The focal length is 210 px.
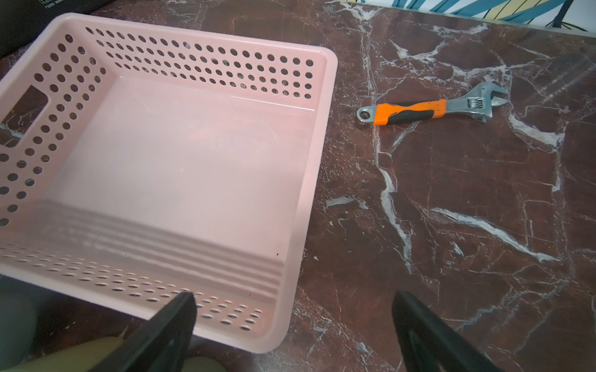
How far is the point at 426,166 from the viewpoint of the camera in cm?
26.2

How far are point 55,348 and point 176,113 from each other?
0.891 feet

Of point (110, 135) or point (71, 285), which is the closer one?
point (71, 285)

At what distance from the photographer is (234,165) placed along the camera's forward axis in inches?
10.51

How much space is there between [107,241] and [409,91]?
42.8 centimetres

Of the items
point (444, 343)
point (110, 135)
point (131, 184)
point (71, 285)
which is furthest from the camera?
point (110, 135)

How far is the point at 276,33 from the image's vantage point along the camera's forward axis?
350 mm

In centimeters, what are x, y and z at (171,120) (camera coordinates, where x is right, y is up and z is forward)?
(-16.9, 8.2, 29.2)

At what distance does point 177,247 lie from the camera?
236mm

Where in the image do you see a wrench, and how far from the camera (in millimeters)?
(419,111), 273 millimeters

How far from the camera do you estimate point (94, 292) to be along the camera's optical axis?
0.148 m

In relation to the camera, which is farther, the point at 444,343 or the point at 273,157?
the point at 273,157

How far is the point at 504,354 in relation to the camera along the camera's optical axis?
197 millimetres

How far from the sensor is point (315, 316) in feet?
0.692

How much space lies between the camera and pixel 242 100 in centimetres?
30.0

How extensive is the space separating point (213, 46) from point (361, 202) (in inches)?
9.50

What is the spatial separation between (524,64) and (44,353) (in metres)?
0.684

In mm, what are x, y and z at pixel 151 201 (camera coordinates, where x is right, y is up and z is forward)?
(-172, -21, 255)
